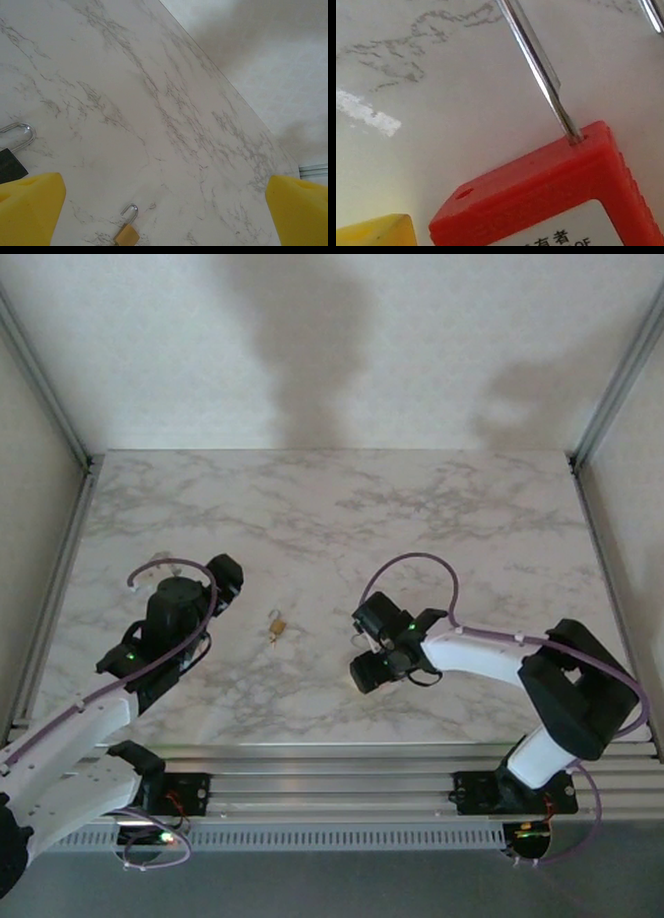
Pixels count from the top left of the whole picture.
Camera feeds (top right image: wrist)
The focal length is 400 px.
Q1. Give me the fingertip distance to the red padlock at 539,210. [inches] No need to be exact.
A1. 1

